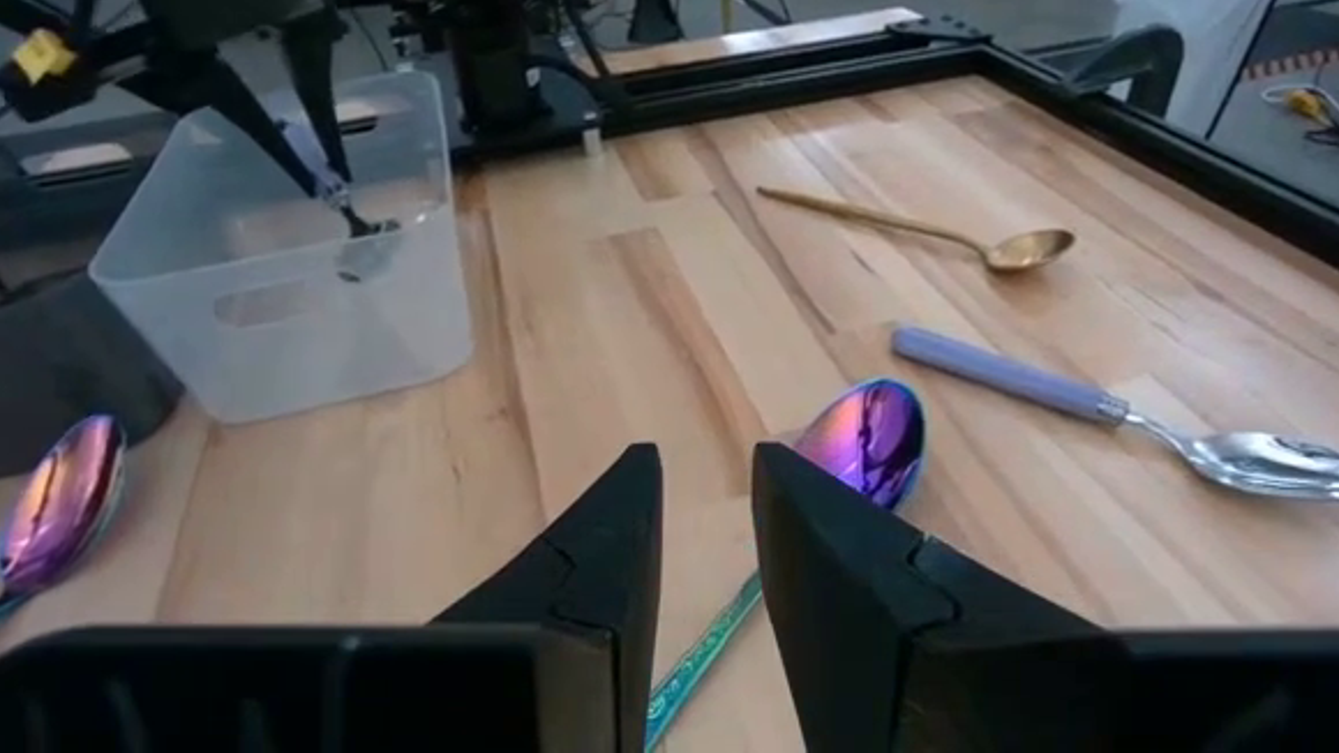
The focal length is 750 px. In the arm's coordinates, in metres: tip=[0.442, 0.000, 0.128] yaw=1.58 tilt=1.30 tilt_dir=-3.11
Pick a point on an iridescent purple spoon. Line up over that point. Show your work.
Iridescent purple spoon: at (864, 440)
Going straight down, the gripper lands: below the picture
Gap right in the picture ≈ 0.056 m
Gap up in the picture ≈ 0.112 m
Picture right, in the arm's axes = (cos(yaw), sin(yaw)) = (cos(1.58), sin(1.58)) = (-0.009, 1.000)
Picture up, in the arm's axes = (-sin(yaw), cos(yaw)) = (-1.000, -0.009)
Move = gap right × picture right + gap up × picture up = 0.056 × (-0.009, 1.000) + 0.112 × (-1.000, -0.009) = (-0.113, 0.055) m
Target = tip + move = (0.442, 0.000) + (-0.113, 0.055) = (0.329, 0.055) m
Distance to move = √((-0.113)² + 0.055²) = 0.126 m
Already lined up (within 0.02 m)? 0.126 ≥ 0.02, so no
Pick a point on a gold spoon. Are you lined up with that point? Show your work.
Gold spoon: at (1030, 252)
Going straight down, the gripper lands: below the picture
Gap right in the picture ≈ 0.175 m
Gap up in the picture ≈ 0.255 m
Picture right, in the arm's axes = (cos(yaw), sin(yaw)) = (cos(1.58), sin(1.58)) = (-0.009, 1.000)
Picture up, in the arm's axes = (-sin(yaw), cos(yaw)) = (-1.000, -0.009)
Move = gap right × picture right + gap up × picture up = 0.175 × (-0.009, 1.000) + 0.255 × (-1.000, -0.009) = (-0.257, 0.173) m
Target = tip + move = (0.442, 0.000) + (-0.257, 0.173) = (0.185, 0.173) m
Distance to move = √((-0.257)² + 0.173²) = 0.310 m
Lined up (within 0.02 m)? 0.310 ≥ 0.02, so no
